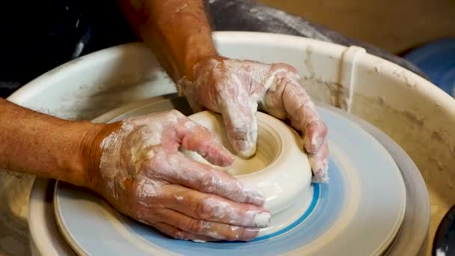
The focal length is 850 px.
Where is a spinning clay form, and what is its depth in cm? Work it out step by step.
Location: (267, 162)
Endpoints: (194, 114), (307, 187)
Apparent span = √((307 − 194)² + (187 − 114)²) = 135 px
True span ≈ 14.5 cm
Depth = focal length × true span / apparent span = 850 × 14.5 / 135 = 91.3 cm
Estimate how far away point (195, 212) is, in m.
0.835
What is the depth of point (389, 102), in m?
1.124
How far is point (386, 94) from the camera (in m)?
1.123
